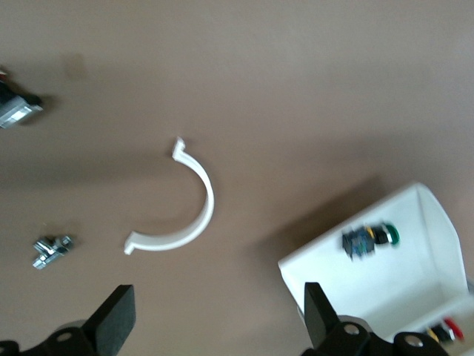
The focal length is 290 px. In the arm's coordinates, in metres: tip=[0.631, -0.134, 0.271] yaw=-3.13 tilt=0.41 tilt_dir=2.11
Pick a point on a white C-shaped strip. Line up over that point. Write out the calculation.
White C-shaped strip: at (150, 242)
Spot straight below the gripper: (189, 144)
Gap right in the picture ≈ -0.075 m
Gap up in the picture ≈ -0.147 m
Picture right, in the arm's axes = (cos(yaw), sin(yaw)) = (cos(-3.13), sin(-3.13)) = (-1.000, -0.012)
Picture up, in the arm's axes = (-sin(yaw), cos(yaw)) = (0.012, -1.000)
Move = gap right × picture right + gap up × picture up = -0.075 × (-1.000, -0.012) + (-0.147) × (0.012, -1.000) = (0.073, 0.148) m
New position = tip + move = (0.631, -0.134) + (0.073, 0.148) = (0.704, 0.014) m
Distance to move = √(0.073² + 0.148²) = 0.165 m
Lined up before the move (within 0.02 m)? 0.165 ≥ 0.02, so no
